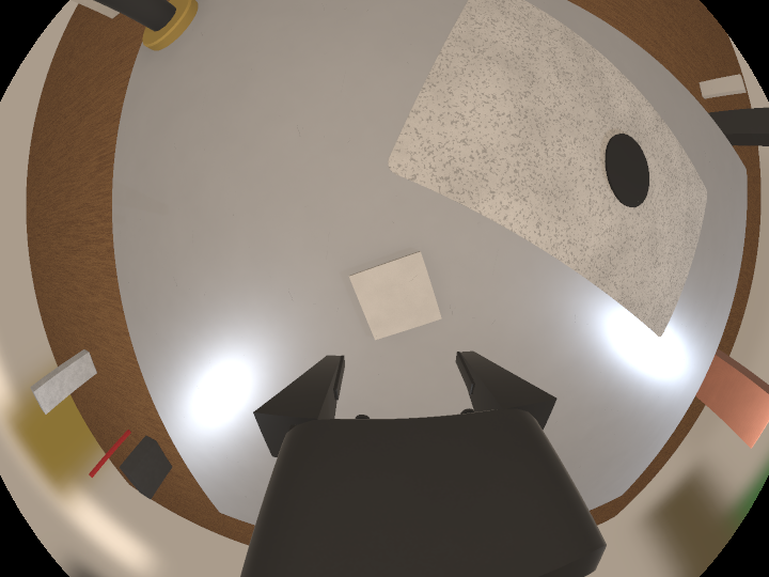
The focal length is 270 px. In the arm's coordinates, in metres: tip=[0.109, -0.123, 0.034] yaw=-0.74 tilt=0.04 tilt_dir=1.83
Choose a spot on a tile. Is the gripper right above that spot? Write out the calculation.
Tile: at (396, 295)
Spot straight below the gripper: (396, 299)
Gap right in the image ≈ 0.000 m
Gap up in the image ≈ 0.004 m
Image right, in the arm's axes = (cos(yaw), sin(yaw)) = (cos(-0.74), sin(-0.74)) = (0.738, -0.674)
Image up, in the arm's axes = (-sin(yaw), cos(yaw)) = (0.674, 0.738)
Move = gap right × image right + gap up × image up = 0.000 × (0.738, -0.674) + 0.004 × (0.674, 0.738) = (0.003, 0.003) m
New position = tip + move = (0.109, -0.123) + (0.003, 0.003) = (0.112, -0.120) m
Distance to move = √(0.003² + 0.003²) = 0.004 m
Lined up (within 0.02 m)? 0.004 < 0.02, so yes
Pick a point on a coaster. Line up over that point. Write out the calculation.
Coaster: at (627, 170)
Spot straight below the gripper: (396, 299)
Gap right in the image ≈ 0.271 m
Gap up in the image ≈ 0.151 m
Image right, in the arm's axes = (cos(yaw), sin(yaw)) = (cos(-0.74), sin(-0.74)) = (0.738, -0.674)
Image up, in the arm's axes = (-sin(yaw), cos(yaw)) = (0.674, 0.738)
Move = gap right × image right + gap up × image up = 0.271 × (0.738, -0.674) + 0.151 × (0.674, 0.738) = (0.302, -0.071) m
New position = tip + move = (0.109, -0.123) + (0.302, -0.071) = (0.411, -0.194) m
Distance to move = √(0.302² + (-0.071)²) = 0.310 m
Already lined up (within 0.02 m)? 0.310 ≥ 0.02, so no
